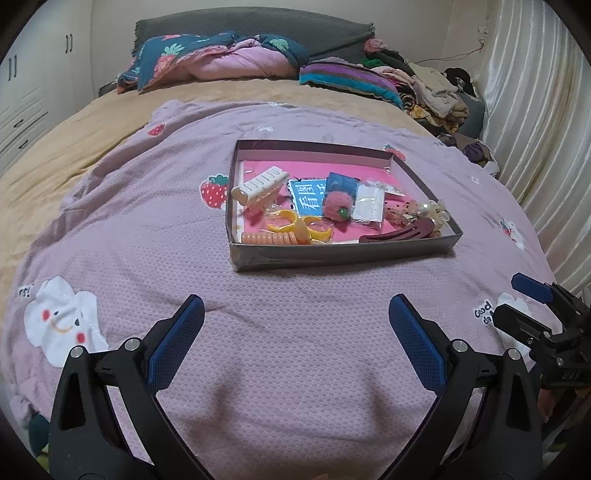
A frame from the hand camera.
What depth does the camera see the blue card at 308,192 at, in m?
0.317 m.
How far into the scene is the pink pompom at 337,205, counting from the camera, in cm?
It's about 26.2 cm away.
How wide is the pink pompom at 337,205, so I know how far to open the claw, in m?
0.035 m
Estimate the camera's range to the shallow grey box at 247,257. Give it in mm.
Depth: 203 mm.
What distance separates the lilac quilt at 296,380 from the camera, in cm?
15.2 cm or so.
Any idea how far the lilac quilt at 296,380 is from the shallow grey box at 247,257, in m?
Close to 0.115 m.
